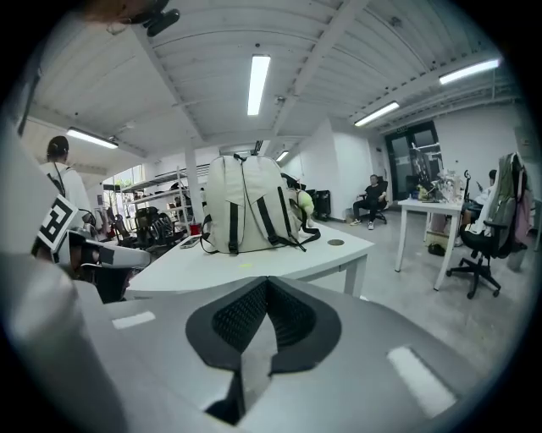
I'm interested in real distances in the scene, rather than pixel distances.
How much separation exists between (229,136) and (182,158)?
190.0 centimetres

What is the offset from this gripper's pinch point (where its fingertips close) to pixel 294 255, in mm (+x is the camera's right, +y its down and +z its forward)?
(80, 69, 261)

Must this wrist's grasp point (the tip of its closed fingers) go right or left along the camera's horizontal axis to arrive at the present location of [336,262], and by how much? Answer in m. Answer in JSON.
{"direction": "right", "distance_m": 0.186}

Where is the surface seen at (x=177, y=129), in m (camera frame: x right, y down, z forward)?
(-2.113, -1.964, 2.202)

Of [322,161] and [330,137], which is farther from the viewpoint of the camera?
[322,161]

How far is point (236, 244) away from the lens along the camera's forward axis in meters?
0.399

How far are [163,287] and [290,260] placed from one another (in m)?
0.355

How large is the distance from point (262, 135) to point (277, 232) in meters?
3.611

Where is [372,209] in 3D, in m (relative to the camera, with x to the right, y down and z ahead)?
(2.269, -0.134, 2.371)

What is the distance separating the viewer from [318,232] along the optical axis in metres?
0.472

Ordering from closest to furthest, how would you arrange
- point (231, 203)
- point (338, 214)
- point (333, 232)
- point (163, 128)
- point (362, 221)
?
point (231, 203) → point (333, 232) → point (163, 128) → point (362, 221) → point (338, 214)

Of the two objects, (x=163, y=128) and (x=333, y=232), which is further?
(x=163, y=128)

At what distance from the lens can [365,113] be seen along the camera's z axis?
2193 mm

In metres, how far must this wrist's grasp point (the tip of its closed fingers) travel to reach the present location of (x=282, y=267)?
0.228

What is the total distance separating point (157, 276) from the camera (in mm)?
295

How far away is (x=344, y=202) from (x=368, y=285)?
2.528m

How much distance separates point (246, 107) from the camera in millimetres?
2143

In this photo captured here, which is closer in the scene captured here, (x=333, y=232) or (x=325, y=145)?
(x=333, y=232)

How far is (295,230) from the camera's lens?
443 mm

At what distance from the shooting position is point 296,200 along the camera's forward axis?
19.31 inches

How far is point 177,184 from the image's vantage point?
2665 mm

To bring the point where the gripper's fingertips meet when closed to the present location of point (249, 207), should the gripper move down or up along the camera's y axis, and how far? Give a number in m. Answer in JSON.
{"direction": "up", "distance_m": 0.079}

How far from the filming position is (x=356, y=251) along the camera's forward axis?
1.037 feet

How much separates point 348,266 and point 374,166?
14.265ft

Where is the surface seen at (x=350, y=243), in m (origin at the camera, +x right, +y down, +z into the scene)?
(0.265, 0.092, 0.374)

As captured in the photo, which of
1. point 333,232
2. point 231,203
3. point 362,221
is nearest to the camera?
point 231,203

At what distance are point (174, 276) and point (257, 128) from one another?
380.0cm
